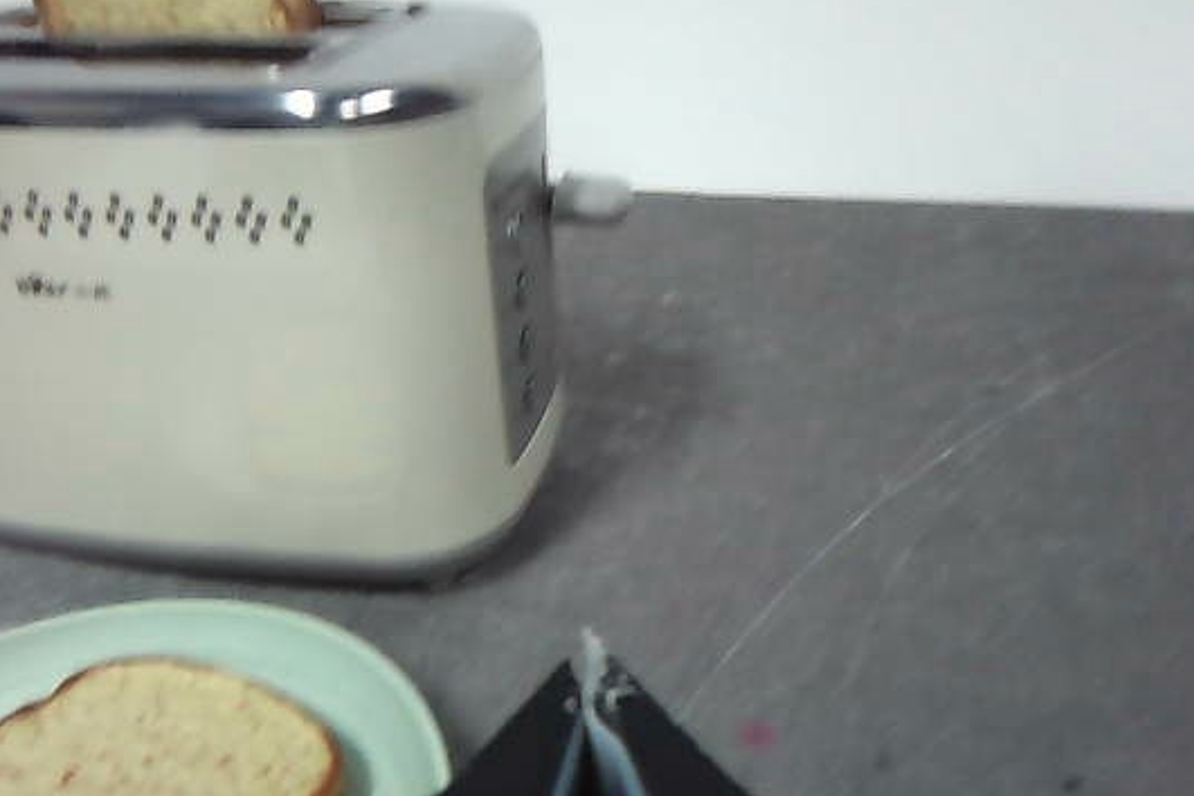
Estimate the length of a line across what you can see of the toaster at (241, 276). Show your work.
Physical size ≈ 17.8 cm
Edges: (241, 41), (241, 565)
Size in pixels = 565 - 41 = 524 px
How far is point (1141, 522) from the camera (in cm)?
40.2
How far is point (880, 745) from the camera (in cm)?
31.2
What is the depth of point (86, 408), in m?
0.341
